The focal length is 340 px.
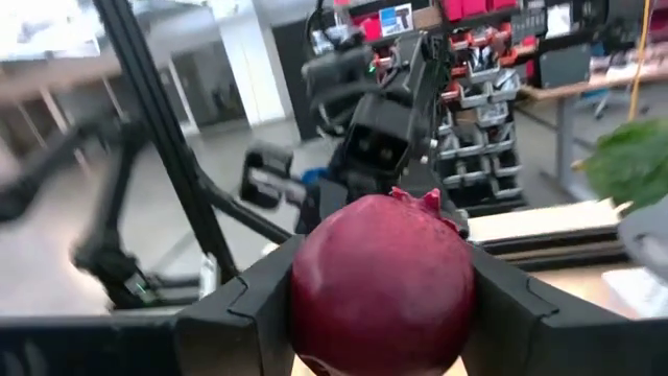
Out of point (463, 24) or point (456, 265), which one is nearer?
point (456, 265)

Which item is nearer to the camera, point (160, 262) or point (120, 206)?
point (120, 206)

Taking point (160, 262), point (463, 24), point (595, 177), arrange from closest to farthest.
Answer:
1. point (595, 177)
2. point (463, 24)
3. point (160, 262)

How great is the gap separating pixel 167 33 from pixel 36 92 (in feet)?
5.492

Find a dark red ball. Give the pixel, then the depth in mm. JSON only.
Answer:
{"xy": [381, 283], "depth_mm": 70}

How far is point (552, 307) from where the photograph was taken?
0.060 meters

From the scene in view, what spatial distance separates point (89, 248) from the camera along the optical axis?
611 mm

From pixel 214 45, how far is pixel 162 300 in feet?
15.228

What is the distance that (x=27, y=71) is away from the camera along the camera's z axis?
3.448 m

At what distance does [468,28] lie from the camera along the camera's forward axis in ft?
6.154

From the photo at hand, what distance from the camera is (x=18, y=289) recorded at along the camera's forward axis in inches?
112.25

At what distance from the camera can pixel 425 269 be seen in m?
0.071

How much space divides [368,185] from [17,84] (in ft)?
15.560

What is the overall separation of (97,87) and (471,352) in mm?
4553

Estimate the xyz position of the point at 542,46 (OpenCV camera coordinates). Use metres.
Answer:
(1.109, -0.771, 1.798)

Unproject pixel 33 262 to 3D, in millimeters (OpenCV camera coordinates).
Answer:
(-2982, 716, 3304)

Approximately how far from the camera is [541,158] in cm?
284.2

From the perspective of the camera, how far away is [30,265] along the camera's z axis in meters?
3.245
